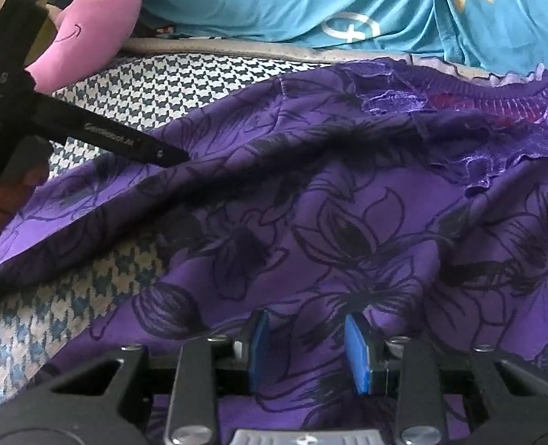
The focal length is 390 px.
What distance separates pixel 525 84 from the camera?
0.307 metres

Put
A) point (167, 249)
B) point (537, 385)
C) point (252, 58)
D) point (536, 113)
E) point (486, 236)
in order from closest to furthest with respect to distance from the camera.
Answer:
1. point (537, 385)
2. point (486, 236)
3. point (167, 249)
4. point (536, 113)
5. point (252, 58)

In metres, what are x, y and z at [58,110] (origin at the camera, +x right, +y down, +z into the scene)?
(-0.130, -0.067, 0.202)

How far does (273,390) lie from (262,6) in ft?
1.589

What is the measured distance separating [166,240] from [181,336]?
0.308 ft

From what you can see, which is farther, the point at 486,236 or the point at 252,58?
the point at 252,58

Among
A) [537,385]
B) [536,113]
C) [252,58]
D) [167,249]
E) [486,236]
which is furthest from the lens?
[252,58]

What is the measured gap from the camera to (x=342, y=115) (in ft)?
1.055

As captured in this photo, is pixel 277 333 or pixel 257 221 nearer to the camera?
pixel 277 333

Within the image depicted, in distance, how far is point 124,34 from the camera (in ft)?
1.631

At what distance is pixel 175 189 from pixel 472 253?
0.192 m

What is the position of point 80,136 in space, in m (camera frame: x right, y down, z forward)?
(-0.117, -0.052, 0.213)

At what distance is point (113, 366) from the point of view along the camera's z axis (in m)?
0.080

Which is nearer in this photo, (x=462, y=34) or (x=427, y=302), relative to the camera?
(x=427, y=302)

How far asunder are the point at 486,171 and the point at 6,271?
0.358 m

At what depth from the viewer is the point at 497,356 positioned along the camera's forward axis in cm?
7.7

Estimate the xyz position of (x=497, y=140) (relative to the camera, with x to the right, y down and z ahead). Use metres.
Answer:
(0.175, -0.066, 0.269)

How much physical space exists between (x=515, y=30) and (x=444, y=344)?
1.142 feet

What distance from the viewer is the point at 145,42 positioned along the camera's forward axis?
0.565m

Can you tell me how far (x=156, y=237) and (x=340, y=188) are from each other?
0.426ft

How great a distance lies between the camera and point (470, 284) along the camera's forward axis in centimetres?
19.3

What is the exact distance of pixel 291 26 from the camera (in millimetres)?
469

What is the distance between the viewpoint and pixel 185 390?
2.80 inches
